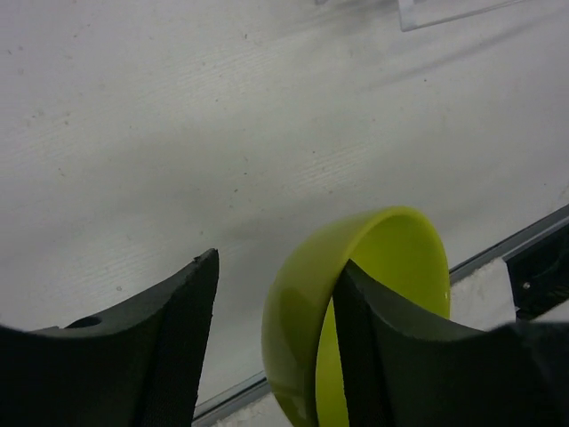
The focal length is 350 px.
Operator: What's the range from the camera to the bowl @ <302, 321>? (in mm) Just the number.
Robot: 126
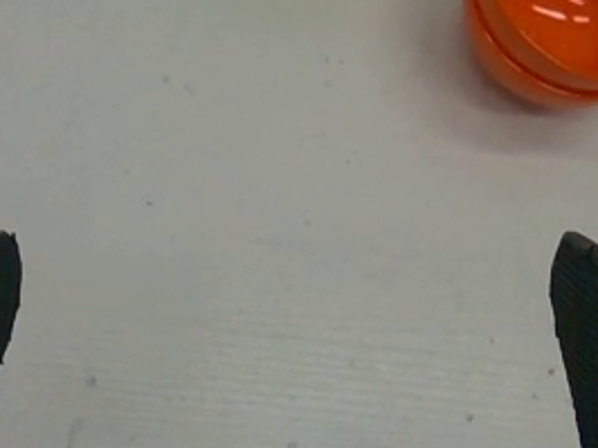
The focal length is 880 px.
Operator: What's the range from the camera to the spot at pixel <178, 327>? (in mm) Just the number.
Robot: 406
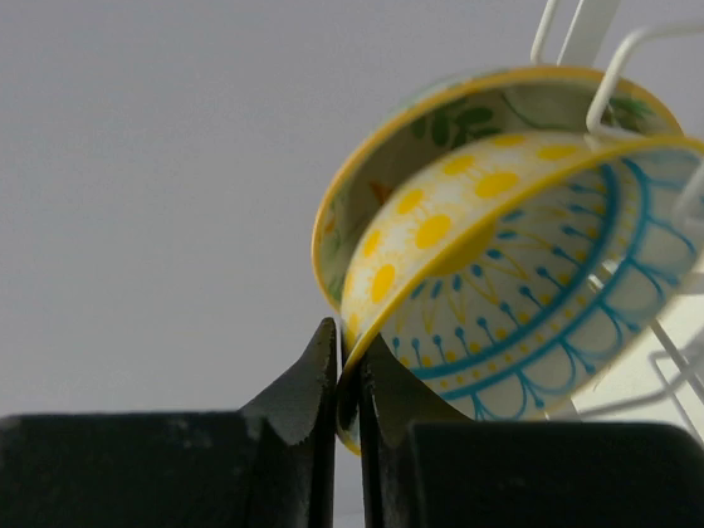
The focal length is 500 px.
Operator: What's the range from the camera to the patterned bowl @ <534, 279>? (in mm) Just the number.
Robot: 183
